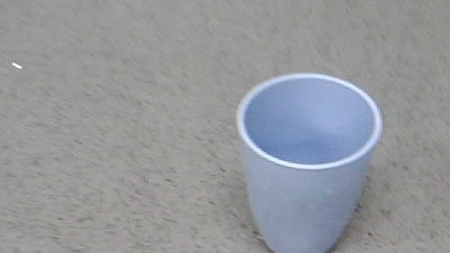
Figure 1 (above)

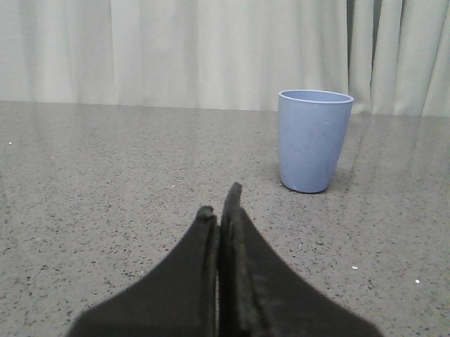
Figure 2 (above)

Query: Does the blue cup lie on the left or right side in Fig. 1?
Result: right
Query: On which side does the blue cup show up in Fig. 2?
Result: right
